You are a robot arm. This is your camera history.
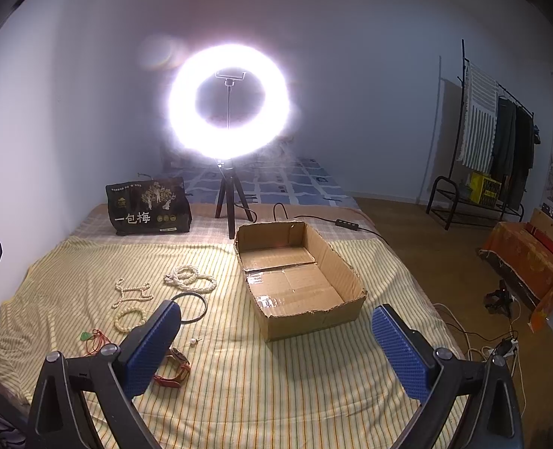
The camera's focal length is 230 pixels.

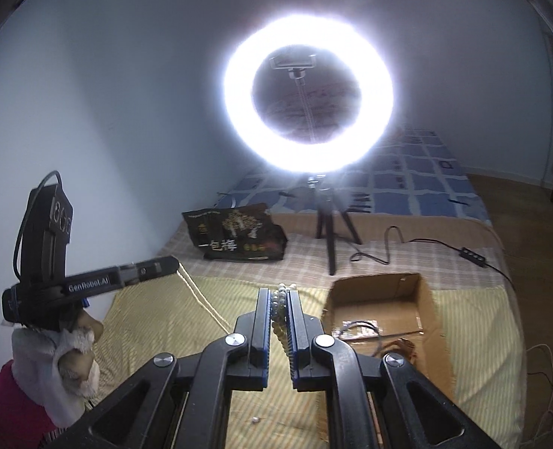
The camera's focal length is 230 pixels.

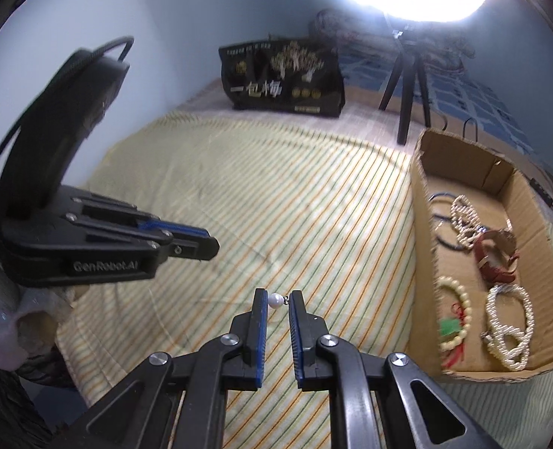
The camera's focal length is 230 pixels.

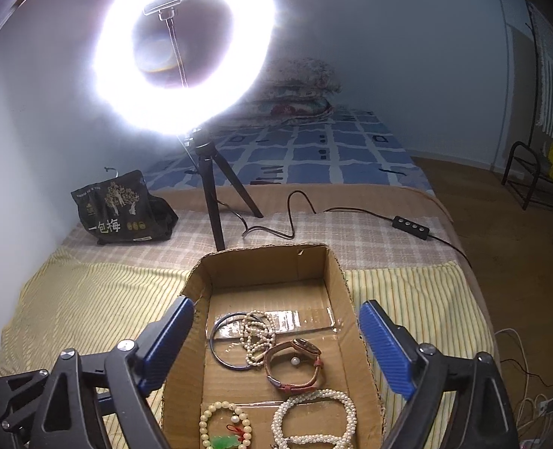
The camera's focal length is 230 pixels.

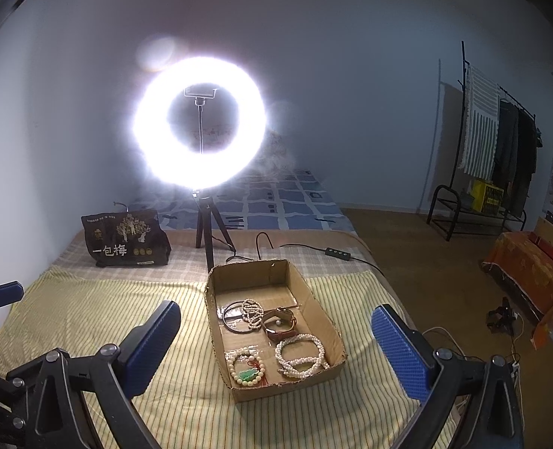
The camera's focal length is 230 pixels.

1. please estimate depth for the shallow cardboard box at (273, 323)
39.1 cm
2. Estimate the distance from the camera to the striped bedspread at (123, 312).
37.3 cm
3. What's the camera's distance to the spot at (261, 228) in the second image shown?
50.4 cm
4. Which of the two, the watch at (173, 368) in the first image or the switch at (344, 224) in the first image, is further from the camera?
the switch
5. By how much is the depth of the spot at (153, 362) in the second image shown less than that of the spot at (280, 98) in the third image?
33.1 cm
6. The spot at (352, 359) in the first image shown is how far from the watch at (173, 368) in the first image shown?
25.5 cm
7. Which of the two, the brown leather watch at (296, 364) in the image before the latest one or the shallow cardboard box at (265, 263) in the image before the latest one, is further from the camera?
the shallow cardboard box
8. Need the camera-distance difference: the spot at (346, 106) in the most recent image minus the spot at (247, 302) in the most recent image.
115.7 cm
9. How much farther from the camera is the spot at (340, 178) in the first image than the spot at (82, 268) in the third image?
187.6 cm
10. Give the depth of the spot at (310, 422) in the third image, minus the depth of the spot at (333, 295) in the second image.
-25.6 cm
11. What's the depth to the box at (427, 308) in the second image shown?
29.6 cm
